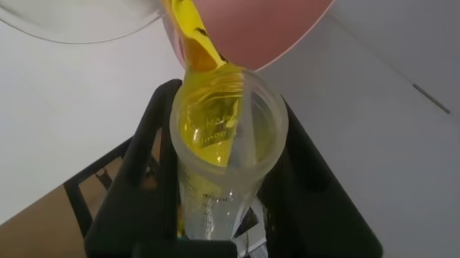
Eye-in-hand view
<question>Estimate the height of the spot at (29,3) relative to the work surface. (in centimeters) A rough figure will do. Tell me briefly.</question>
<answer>Measured up from the work surface, the spot at (29,3) is at 0 centimeters.</answer>
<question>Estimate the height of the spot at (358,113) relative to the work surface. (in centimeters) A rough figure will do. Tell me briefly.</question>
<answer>The spot at (358,113) is 12 centimeters above the work surface.</answer>
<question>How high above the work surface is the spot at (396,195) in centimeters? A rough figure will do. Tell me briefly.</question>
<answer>Measured up from the work surface, the spot at (396,195) is at 23 centimeters.</answer>
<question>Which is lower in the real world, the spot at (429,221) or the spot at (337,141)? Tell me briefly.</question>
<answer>The one that's lower is the spot at (337,141).</answer>
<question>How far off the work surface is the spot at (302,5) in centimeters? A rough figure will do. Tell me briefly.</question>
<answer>The spot at (302,5) is 6 centimeters above the work surface.</answer>
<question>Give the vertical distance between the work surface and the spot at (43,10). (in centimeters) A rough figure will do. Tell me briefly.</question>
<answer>Relative to the work surface, the height of the spot at (43,10) is 0 centimeters.</answer>
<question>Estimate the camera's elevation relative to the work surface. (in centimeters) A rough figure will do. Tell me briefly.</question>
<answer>The lens's height over the work surface is 19 centimeters.</answer>
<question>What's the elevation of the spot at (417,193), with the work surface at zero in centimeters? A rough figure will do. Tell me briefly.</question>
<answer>The spot at (417,193) is 24 centimeters above the work surface.</answer>
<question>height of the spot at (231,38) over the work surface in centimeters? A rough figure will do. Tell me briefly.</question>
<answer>Relative to the work surface, the height of the spot at (231,38) is 4 centimeters.</answer>
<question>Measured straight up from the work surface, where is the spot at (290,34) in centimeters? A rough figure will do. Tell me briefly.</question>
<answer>Measured up from the work surface, the spot at (290,34) is at 7 centimeters.</answer>
